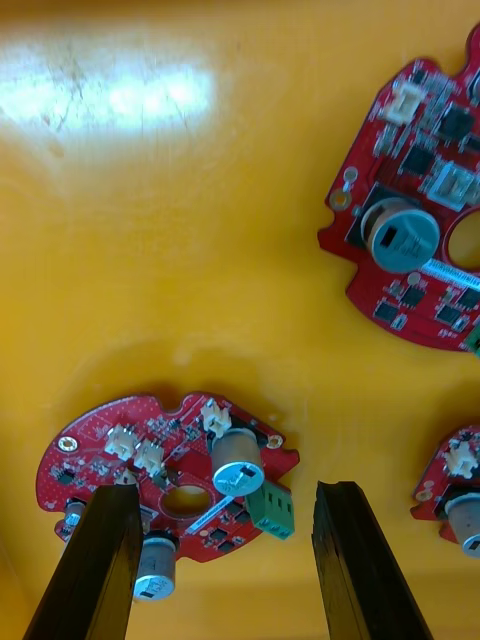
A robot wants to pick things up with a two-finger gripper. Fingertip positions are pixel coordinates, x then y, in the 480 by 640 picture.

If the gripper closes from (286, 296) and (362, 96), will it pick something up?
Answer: No

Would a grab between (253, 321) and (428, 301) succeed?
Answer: No

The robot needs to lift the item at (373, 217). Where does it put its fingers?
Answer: [[344, 292], [431, 161]]

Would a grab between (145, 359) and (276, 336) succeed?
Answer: No

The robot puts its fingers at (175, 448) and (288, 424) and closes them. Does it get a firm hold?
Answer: Yes

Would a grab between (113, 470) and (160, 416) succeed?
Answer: Yes

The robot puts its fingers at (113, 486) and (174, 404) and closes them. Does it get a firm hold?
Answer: Yes

